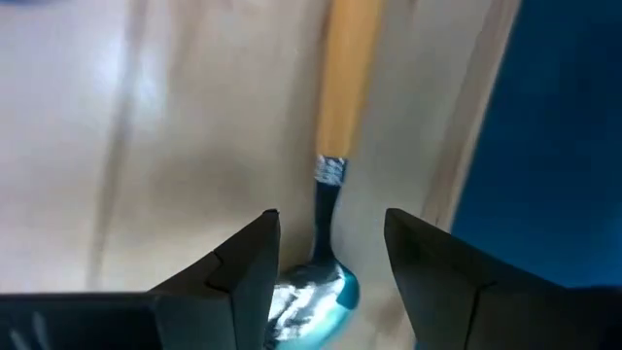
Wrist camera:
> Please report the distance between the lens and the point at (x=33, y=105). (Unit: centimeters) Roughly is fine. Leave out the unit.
9
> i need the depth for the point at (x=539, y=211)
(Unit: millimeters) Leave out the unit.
110
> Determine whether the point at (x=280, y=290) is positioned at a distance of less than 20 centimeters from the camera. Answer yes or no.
yes
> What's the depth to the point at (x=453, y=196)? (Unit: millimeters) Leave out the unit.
149
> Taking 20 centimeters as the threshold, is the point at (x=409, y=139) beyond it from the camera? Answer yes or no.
no
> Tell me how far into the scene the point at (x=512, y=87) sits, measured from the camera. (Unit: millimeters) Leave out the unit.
131
